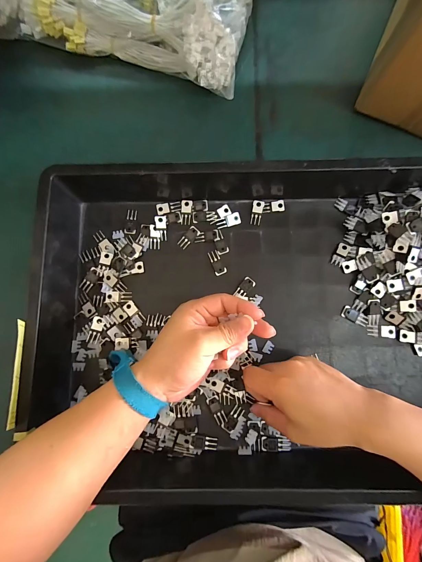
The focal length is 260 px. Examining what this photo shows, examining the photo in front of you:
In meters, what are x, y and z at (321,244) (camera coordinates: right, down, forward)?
(0.154, -0.051, 0.366)

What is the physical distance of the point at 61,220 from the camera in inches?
13.36

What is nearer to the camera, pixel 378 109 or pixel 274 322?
pixel 274 322

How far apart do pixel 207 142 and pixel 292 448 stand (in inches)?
17.32

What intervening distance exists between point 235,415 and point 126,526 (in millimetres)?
314

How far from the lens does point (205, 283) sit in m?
0.367

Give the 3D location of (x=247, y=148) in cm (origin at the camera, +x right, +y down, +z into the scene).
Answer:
(5.6, -20.1, 39.9)

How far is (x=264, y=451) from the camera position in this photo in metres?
0.324

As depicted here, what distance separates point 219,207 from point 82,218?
19.6 cm

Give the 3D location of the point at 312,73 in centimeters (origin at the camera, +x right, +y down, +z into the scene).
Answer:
(16.2, -33.2, 42.1)

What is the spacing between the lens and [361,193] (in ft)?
1.223

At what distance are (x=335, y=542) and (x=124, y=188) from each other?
608 millimetres

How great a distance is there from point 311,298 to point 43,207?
1.155 ft

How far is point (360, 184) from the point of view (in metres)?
0.376

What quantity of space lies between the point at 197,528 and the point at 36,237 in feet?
1.613

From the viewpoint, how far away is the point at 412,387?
1.109 ft

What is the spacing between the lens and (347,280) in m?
0.359

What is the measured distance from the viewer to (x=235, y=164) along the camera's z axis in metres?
0.317

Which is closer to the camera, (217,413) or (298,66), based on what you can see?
(217,413)

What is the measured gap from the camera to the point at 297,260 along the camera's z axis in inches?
14.30

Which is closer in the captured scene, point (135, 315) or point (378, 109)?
point (135, 315)
